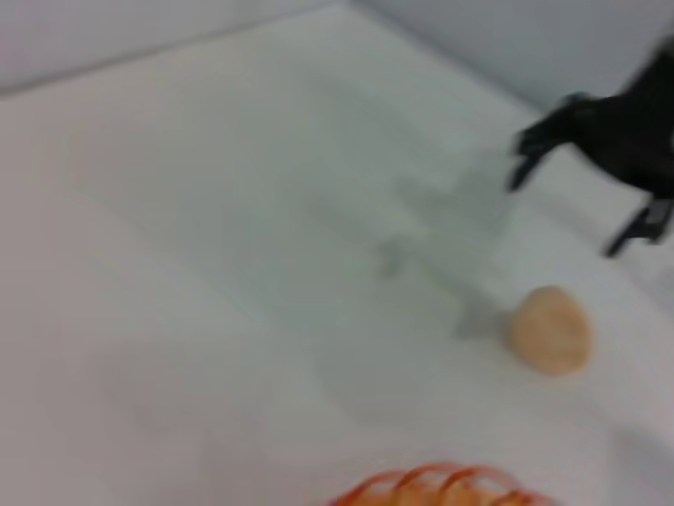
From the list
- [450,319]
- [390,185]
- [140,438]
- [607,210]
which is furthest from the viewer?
[607,210]

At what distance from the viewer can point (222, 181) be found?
1.572ft

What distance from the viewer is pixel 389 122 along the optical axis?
0.659 metres

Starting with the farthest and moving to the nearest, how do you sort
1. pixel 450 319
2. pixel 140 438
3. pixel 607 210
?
pixel 607 210 → pixel 450 319 → pixel 140 438

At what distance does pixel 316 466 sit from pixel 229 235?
0.558ft

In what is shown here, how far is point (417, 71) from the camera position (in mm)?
787

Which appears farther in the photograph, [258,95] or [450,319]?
[258,95]

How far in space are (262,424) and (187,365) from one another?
0.172 ft

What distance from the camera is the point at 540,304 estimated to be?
1.595 ft

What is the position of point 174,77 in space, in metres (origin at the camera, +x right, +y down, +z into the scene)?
(-0.133, -0.153, 0.552)

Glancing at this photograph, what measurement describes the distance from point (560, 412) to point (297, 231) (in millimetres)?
227

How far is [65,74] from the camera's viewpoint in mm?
496

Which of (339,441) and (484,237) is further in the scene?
(484,237)

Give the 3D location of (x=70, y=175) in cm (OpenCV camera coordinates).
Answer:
(-16.8, -5.2, 41.8)

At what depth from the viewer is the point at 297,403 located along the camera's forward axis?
368 mm

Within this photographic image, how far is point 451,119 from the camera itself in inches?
28.59

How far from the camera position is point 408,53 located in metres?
0.816

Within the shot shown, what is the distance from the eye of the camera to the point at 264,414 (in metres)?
0.353

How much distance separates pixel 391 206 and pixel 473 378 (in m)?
0.174

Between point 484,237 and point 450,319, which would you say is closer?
point 450,319

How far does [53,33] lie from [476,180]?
400 millimetres

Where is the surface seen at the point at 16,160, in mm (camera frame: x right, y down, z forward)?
(-198, -60, 408)

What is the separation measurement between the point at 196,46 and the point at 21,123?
21.8 centimetres
